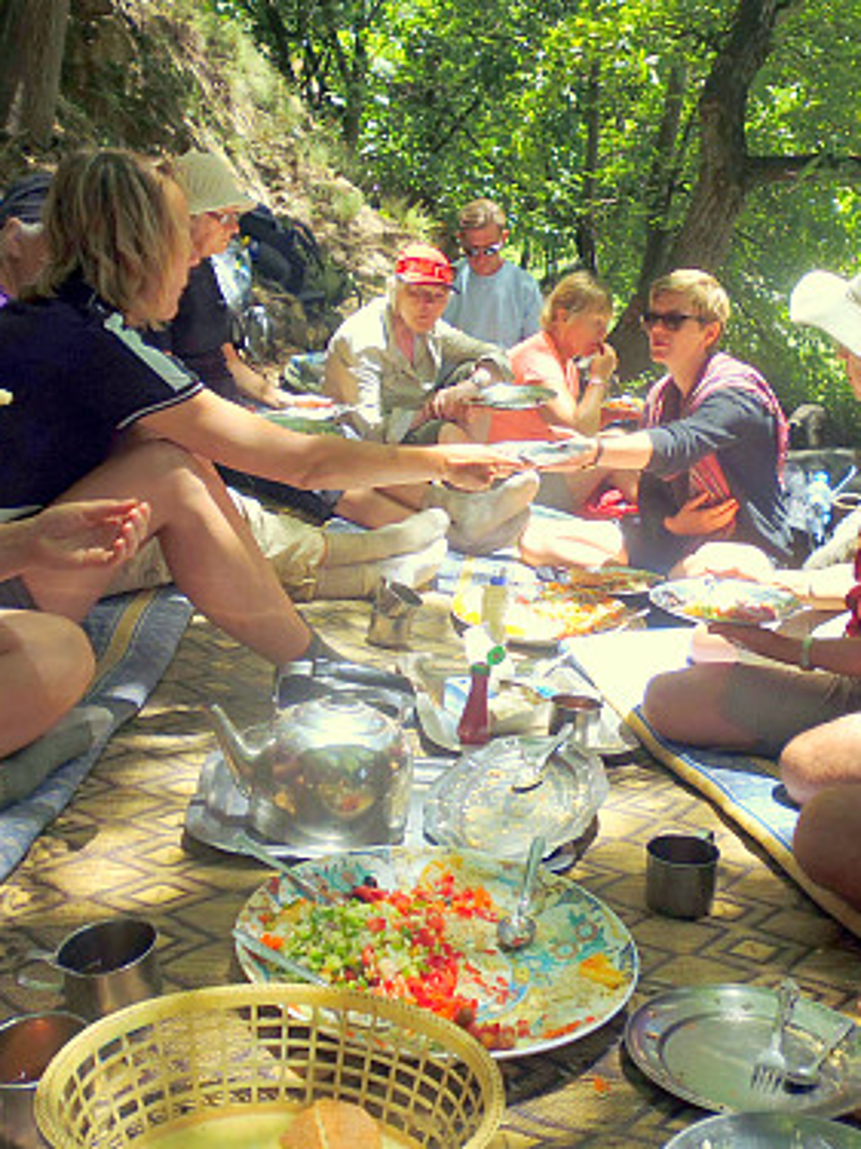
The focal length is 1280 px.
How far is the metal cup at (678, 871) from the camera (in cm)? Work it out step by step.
Edge pixels: (682, 832), (682, 920)
Actual span parallel to the image plane ≈ 19.8 cm
Span in pixels = 920 - 832 = 88 px
Distance = focal length * actual span / span in pixels = 1280 * 19.8 / 88 = 288.0 cm
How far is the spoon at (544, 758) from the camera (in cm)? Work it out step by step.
Edge pixels: (568, 724), (521, 794)
Actual span parallel to the image plane ≈ 20.1 cm
Span in pixels = sqrt((568 - 521)^2 + (794 - 724)^2) = 84 px
Distance = focal length * actual span / span in pixels = 1280 * 20.1 / 84 = 306.3 cm
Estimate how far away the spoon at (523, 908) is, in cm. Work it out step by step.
Edge pixels: (535, 838), (520, 950)
Actual span parallel to the image plane ≈ 22.0 cm
Span in pixels = sqrt((535 - 520)^2 + (950 - 838)^2) = 113 px
Distance = focal length * actual span / span in pixels = 1280 * 22.0 / 113 = 249.2 cm
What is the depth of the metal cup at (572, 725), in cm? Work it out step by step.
Edge pixels: (591, 697), (591, 751)
Actual span parallel to the image plane ≈ 15.7 cm
Span in pixels = 751 - 697 = 54 px
Distance = focal length * actual span / span in pixels = 1280 * 15.7 / 54 = 372.1 cm
